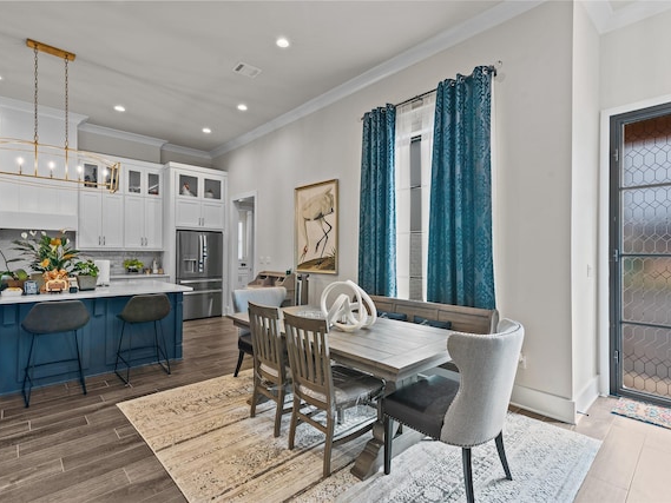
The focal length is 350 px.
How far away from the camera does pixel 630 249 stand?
300 cm

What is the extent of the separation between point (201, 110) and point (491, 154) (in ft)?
13.7

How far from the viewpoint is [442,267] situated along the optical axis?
3.18 metres

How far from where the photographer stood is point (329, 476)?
1.96 meters

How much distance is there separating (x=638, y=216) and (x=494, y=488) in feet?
8.58

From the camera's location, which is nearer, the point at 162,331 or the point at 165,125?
the point at 162,331

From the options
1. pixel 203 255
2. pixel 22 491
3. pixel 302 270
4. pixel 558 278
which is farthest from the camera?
pixel 203 255

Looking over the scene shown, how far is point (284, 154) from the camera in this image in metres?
5.38

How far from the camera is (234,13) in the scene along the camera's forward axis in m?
3.02

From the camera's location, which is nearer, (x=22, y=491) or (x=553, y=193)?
(x=22, y=491)

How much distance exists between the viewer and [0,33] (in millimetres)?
3338

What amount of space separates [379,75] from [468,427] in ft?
11.9

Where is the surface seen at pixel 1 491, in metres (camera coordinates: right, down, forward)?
(-1.77, 1.28, 1.89)

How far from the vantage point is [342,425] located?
8.26ft

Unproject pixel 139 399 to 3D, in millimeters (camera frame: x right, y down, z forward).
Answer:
(-1692, 1285, 3046)

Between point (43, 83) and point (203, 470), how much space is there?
489cm

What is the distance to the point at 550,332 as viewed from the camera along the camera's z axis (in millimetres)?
2684

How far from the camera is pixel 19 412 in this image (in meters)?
2.81

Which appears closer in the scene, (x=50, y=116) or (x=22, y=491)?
(x=22, y=491)

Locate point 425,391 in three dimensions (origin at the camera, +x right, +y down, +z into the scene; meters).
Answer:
(0.52, 0.81, 2.00)

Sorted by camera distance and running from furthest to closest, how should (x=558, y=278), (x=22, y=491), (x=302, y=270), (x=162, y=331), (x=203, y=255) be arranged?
(x=203, y=255) → (x=302, y=270) → (x=162, y=331) → (x=558, y=278) → (x=22, y=491)

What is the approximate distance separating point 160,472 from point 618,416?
3.27m

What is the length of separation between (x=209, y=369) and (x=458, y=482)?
281 cm
